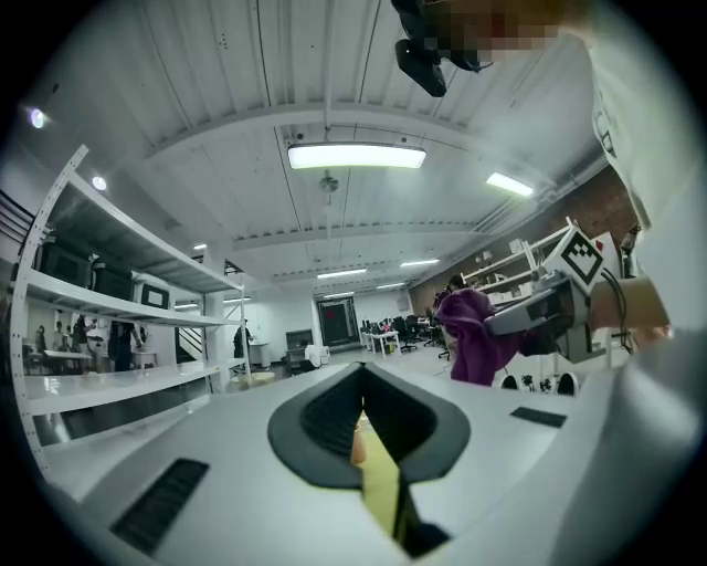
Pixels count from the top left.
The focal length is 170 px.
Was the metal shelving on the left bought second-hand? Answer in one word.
Unknown
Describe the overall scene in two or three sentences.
This is a fisheye view of a large indoor workspace with a white ribbed ceiling, bright ceiling lights and a brick wall on the right. White metal shelves stand on the left, with people and office chairs visible further back. Dark gripper jaws are in the foreground, and another gripper device is on the right beside some bunched-up fabric.
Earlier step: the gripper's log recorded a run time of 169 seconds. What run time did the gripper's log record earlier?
The gripper's log recorded a run time of 169 seconds.
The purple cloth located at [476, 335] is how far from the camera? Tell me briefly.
0.18 meters or so.
